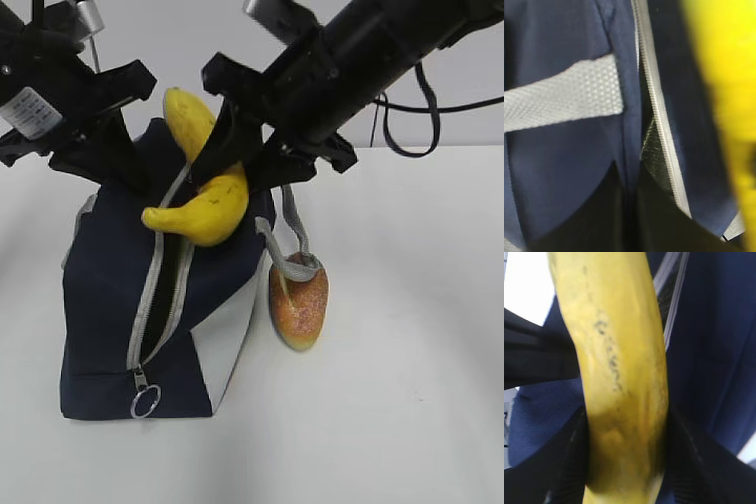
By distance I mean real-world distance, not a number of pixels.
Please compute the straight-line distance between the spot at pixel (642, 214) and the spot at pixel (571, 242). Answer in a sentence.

From the spot at pixel (642, 214) to the spot at pixel (571, 242) it is 2.4 cm.

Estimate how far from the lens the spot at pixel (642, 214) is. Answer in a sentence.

The estimated depth of the spot at pixel (642, 214) from the camera is 7.8 cm.

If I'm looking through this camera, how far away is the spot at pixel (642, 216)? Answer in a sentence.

Along the camera's viewing axis, the spot at pixel (642, 216) is 7.6 cm out.

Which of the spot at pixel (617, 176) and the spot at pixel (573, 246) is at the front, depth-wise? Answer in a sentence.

Measured from the camera, the closer of the spot at pixel (617, 176) and the spot at pixel (573, 246) is the spot at pixel (573, 246).

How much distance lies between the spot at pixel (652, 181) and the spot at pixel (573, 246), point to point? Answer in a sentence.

The distance of the spot at pixel (652, 181) from the spot at pixel (573, 246) is about 4.6 cm.

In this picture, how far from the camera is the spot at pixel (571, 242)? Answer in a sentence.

In camera coordinates, the spot at pixel (571, 242) has a depth of 6.0 cm.

